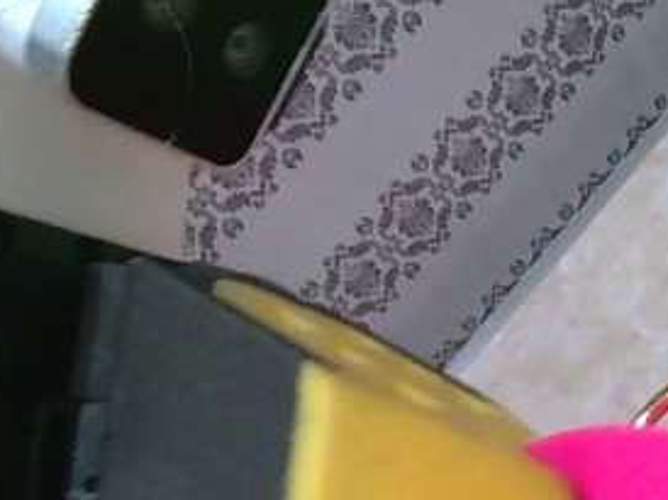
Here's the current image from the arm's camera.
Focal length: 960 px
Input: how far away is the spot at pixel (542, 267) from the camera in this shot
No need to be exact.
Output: 29 in
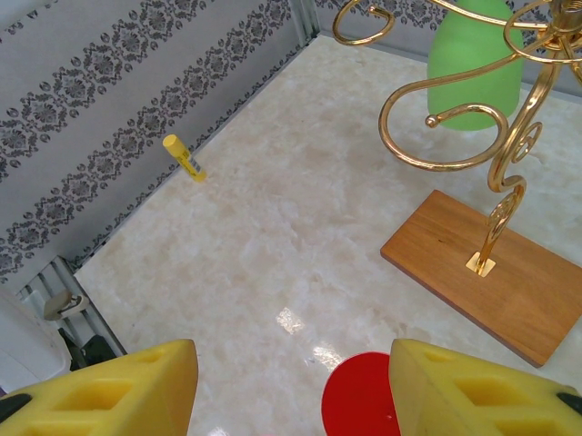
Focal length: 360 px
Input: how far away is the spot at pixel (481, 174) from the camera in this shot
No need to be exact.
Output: 20 in
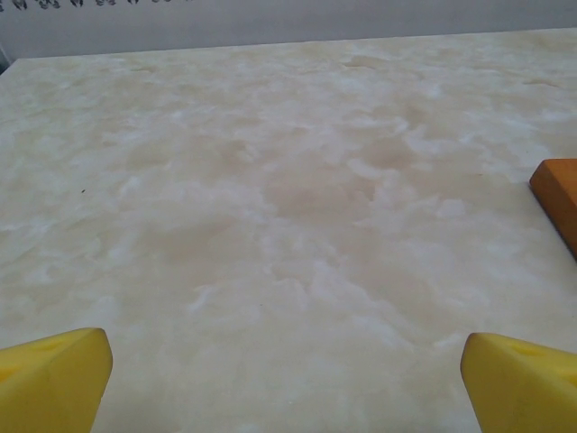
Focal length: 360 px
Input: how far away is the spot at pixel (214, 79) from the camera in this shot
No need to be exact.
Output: 13 in
